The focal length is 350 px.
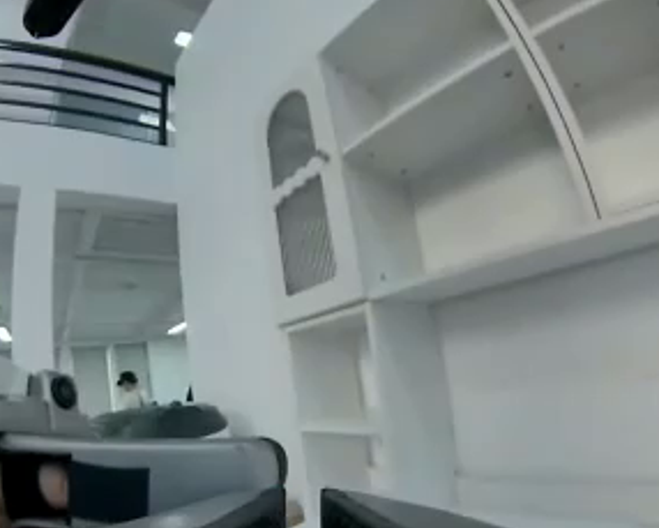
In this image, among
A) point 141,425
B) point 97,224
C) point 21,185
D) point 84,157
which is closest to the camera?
point 141,425

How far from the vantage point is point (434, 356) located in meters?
0.779

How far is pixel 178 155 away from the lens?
93.07 inches

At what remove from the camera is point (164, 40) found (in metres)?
2.941

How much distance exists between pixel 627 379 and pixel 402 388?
43.8cm

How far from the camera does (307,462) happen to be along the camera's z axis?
0.755 meters

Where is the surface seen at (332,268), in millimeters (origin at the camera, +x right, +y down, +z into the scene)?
(7, 9, 739)

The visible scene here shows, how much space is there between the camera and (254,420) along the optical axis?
4.637 ft

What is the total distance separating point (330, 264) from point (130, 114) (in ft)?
8.607

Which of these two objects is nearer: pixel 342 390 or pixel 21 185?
pixel 342 390

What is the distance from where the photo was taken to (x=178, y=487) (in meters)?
0.104

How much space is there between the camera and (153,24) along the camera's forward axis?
288.7 centimetres

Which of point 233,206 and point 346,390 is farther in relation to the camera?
point 233,206

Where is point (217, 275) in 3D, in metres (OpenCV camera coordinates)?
(-0.578, 0.051, 1.752)

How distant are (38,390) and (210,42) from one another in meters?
2.654

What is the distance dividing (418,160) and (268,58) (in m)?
1.154

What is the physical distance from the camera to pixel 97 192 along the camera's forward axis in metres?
1.931

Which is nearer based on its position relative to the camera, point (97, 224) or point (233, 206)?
point (233, 206)

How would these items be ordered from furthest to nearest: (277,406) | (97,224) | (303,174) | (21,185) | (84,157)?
(97,224) > (84,157) > (21,185) > (277,406) > (303,174)

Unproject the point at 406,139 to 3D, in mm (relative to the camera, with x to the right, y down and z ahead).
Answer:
(165, -270, 743)

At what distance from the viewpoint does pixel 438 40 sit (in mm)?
851

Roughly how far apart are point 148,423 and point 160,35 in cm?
349.3

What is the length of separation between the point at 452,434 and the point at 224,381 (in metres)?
1.236
